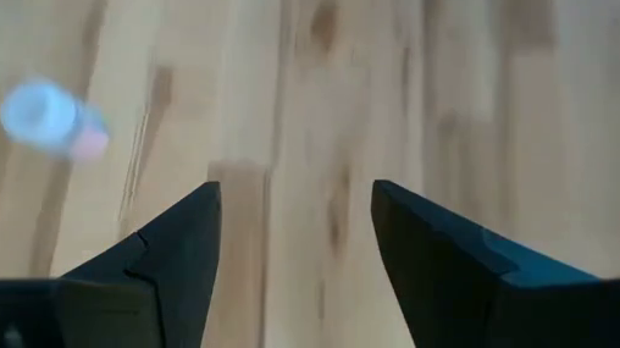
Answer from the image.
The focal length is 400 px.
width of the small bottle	3.5 centimeters
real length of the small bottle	6.2 centimeters
